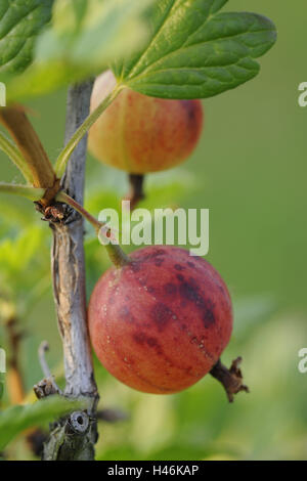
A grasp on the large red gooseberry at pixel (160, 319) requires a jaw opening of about 17 mm.
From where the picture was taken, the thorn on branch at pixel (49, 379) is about 115 mm away.
